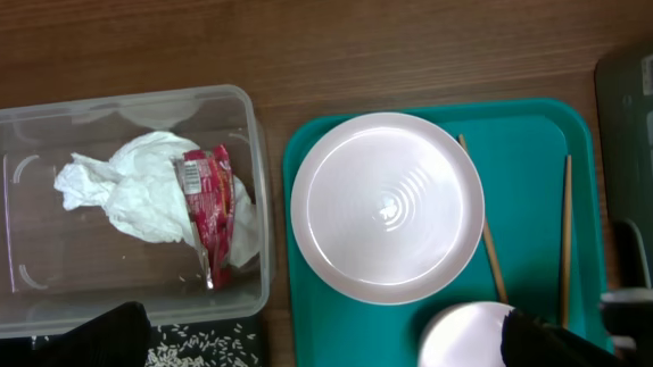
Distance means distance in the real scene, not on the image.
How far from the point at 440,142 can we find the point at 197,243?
25.9 centimetres

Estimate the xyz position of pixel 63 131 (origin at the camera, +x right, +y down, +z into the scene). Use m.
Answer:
(-0.251, -0.050, 0.352)

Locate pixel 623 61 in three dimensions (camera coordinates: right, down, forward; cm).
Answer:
(27.5, -11.3, 34.0)

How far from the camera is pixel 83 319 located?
30.7 centimetres

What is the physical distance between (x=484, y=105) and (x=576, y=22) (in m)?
0.138

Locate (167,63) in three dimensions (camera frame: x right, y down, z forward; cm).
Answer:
(-17.4, -13.2, 40.7)

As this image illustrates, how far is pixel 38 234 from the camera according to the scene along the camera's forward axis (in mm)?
402

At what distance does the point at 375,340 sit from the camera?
37.3 cm

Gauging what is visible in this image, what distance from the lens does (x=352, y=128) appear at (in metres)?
0.373

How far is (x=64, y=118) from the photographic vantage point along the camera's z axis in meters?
0.315

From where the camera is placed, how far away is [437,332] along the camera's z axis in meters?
0.343

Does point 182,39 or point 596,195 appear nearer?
point 596,195

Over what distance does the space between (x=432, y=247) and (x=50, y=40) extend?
47.7 centimetres

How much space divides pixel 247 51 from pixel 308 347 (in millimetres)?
319

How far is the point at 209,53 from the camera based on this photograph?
0.404m

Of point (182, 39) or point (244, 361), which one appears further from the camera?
point (182, 39)

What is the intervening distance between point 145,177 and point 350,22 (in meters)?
0.267

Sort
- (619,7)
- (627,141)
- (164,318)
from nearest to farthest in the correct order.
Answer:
(164,318)
(627,141)
(619,7)

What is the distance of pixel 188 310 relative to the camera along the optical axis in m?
0.294

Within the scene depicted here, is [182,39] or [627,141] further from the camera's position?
[182,39]

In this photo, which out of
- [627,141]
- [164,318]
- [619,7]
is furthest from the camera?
[619,7]

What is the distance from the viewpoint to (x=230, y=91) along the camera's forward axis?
295 millimetres

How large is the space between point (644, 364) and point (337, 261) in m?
0.242
